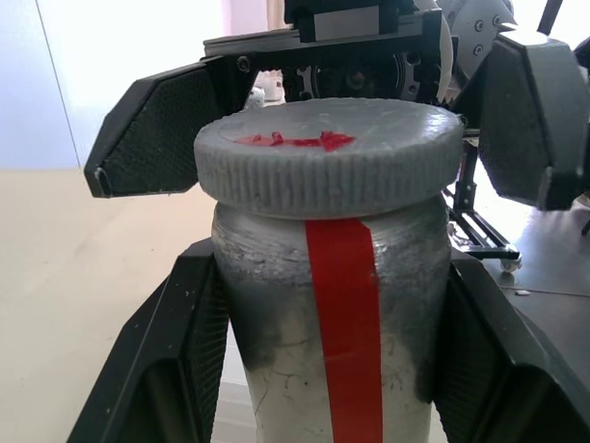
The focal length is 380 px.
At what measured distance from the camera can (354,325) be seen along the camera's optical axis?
0.06m

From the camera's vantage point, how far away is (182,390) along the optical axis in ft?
0.20

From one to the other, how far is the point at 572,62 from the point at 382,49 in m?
0.06

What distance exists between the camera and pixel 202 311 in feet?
0.22

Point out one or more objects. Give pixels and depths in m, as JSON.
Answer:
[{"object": "jar", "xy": [273, 376], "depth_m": 0.073}]

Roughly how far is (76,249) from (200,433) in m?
0.42

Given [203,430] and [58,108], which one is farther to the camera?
[58,108]

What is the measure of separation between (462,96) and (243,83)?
0.07 metres

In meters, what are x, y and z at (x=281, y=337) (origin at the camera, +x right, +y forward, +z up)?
(-0.002, 0.067, -0.020)

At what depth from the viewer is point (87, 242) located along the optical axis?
434mm

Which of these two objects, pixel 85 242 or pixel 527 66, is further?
pixel 85 242

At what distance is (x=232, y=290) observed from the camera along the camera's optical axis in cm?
7.1

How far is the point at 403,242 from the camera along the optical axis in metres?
0.06

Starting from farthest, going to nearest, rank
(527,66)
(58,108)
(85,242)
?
1. (58,108)
2. (85,242)
3. (527,66)

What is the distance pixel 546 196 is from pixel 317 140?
1.36 inches

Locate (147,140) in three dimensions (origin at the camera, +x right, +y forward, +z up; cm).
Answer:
(-2.9, 7.4, 1.6)

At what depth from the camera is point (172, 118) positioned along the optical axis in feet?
0.27

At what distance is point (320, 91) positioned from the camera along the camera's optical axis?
12.7 centimetres
